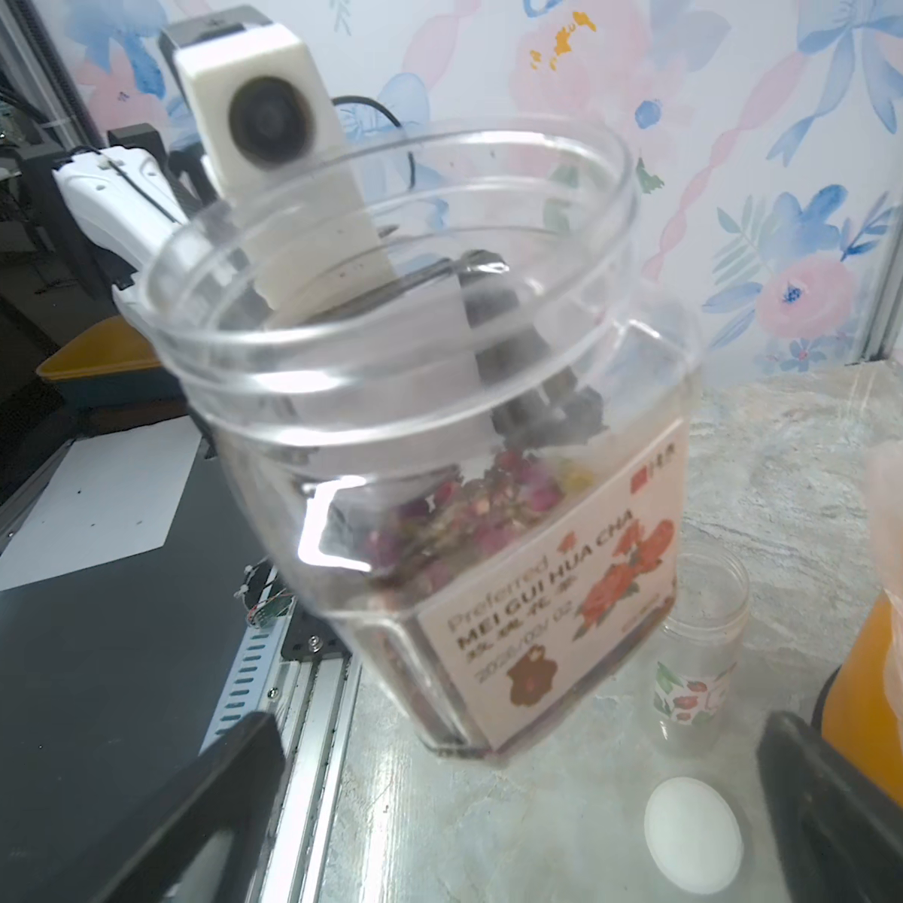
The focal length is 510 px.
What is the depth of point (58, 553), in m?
0.643
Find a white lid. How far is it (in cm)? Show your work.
Pixel: (689, 825)
Endpoints: (652, 856), (734, 815)
Size in the image = √((734 − 652)² + (856 − 815)²) = 92 px
Real size ≈ 6.6 cm
Distance = focal length × real size ÷ size in the image = 510 × 6.6 ÷ 92 = 36.6 cm
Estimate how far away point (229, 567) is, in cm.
59.7
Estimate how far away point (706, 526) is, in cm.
56.6
